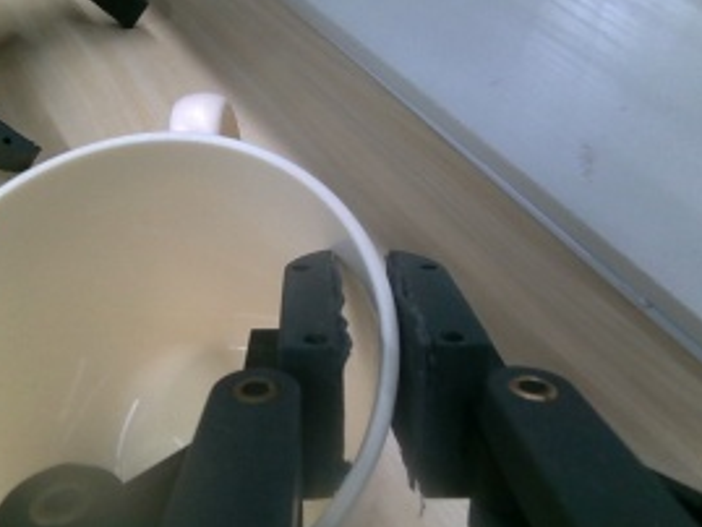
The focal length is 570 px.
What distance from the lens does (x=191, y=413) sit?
0.17m

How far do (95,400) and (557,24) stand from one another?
0.734 feet

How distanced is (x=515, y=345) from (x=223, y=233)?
96 mm

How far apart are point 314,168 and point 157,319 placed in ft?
0.28

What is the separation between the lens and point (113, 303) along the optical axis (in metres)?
0.16

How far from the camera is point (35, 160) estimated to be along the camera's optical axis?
8.92 inches

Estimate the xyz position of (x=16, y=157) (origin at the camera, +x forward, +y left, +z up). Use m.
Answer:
(0.209, 0.129, 0.041)

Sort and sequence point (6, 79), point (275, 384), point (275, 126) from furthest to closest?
point (6, 79), point (275, 126), point (275, 384)

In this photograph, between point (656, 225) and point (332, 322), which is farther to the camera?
point (656, 225)

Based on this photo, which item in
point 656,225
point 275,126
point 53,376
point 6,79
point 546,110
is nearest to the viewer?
point 53,376

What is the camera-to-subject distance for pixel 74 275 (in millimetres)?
141

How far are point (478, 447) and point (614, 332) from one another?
0.12 m

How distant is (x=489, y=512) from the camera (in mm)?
73

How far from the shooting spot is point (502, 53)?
229 millimetres

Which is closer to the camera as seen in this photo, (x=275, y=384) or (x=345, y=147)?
(x=275, y=384)

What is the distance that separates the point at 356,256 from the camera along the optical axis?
0.10m

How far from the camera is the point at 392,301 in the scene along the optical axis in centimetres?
9.5

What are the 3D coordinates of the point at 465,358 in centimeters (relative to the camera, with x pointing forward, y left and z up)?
(7.8, -1.5, -1.3)

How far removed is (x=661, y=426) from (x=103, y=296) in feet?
0.53

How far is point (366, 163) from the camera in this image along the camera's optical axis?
220 millimetres

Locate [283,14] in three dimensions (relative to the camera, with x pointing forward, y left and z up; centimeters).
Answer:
(27.1, 3.3, 12.0)

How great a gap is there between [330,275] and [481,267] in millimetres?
106

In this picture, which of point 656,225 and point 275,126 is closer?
point 656,225
